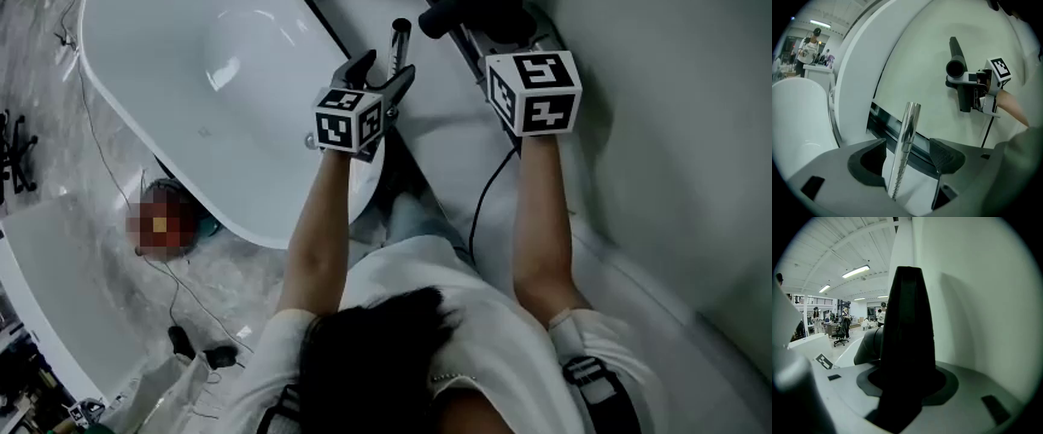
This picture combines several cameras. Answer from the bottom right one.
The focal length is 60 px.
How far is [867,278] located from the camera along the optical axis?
7.132 feet

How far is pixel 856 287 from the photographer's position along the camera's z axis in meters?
2.953

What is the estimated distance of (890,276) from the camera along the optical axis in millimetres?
414

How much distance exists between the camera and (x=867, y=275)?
2.119m

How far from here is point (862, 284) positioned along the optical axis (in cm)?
281.1

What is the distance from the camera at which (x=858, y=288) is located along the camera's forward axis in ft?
10.440

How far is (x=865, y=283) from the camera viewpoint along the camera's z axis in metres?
2.701

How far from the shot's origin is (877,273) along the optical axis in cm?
210.0

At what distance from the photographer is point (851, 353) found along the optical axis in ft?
2.322
